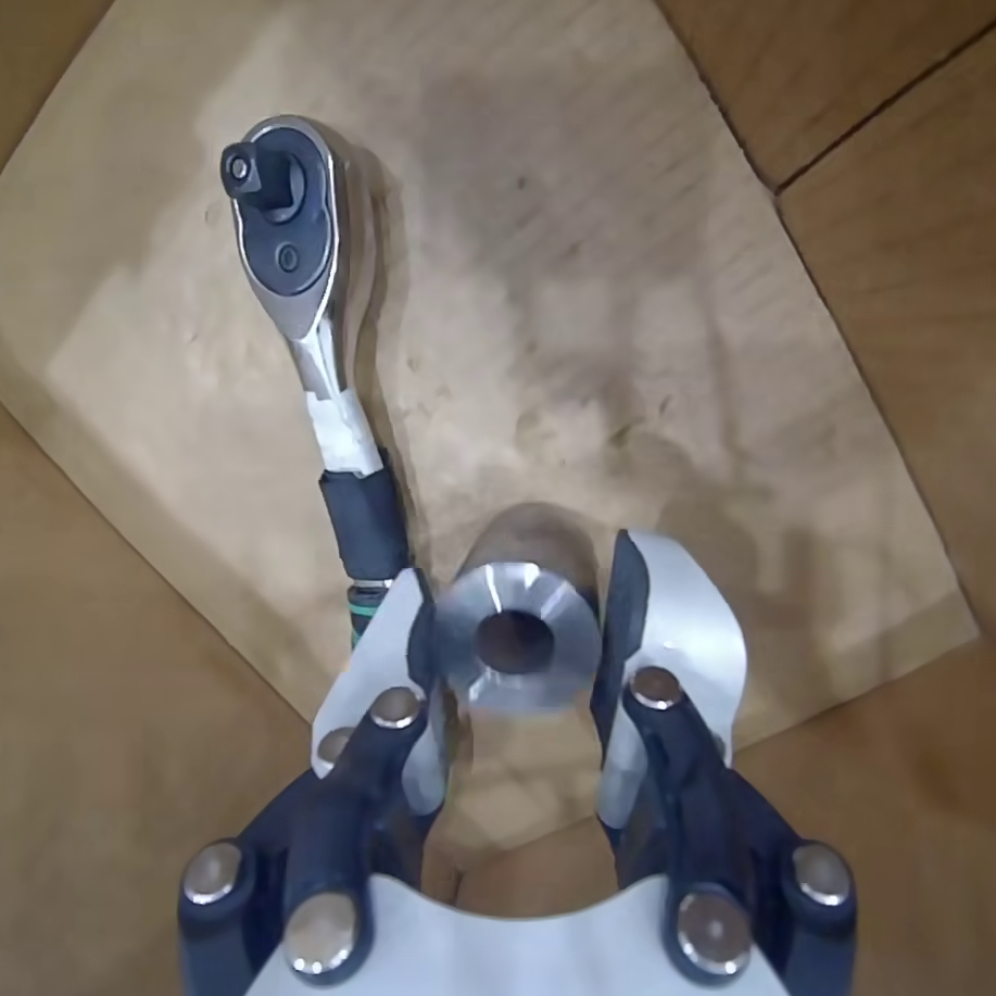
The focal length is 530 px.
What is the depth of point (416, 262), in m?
0.136
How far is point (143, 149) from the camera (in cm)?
13.0
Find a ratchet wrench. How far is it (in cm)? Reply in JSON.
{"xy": [285, 249], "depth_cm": 11.7}
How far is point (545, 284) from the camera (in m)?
0.135
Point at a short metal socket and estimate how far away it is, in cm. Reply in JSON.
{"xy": [515, 639], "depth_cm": 11.3}
